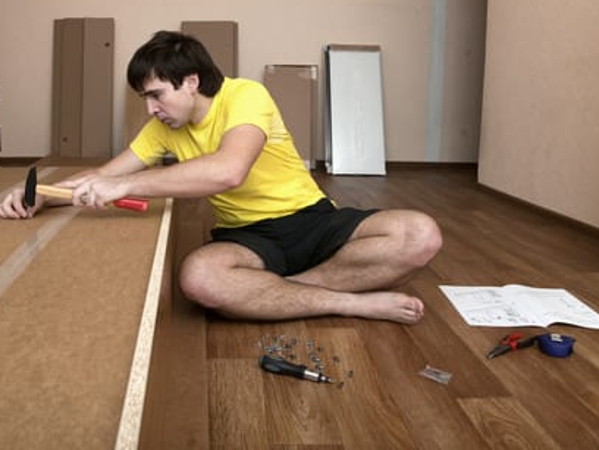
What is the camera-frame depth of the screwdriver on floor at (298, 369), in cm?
159.4
